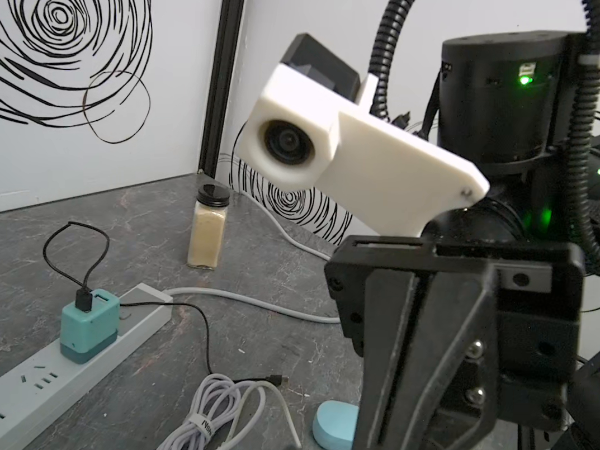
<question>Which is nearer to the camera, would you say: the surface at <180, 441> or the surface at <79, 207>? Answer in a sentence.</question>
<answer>The surface at <180, 441> and the surface at <79, 207> differ in depth, and the closer of them is the surface at <180, 441>.</answer>
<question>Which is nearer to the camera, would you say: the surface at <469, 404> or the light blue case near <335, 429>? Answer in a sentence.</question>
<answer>The surface at <469, 404> and the light blue case near <335, 429> differ in depth, and the closer of them is the surface at <469, 404>.</answer>
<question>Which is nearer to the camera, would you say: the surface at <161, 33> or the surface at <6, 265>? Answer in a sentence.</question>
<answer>The surface at <161, 33> and the surface at <6, 265> differ in depth, and the closer of them is the surface at <6, 265>.</answer>
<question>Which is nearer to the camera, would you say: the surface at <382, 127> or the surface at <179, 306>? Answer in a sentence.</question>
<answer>The surface at <382, 127> and the surface at <179, 306> differ in depth, and the closer of them is the surface at <382, 127>.</answer>
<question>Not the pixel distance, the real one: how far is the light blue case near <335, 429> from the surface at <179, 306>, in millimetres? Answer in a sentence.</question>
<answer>The distance from the light blue case near <335, 429> to the surface at <179, 306> is 235 millimetres.</answer>
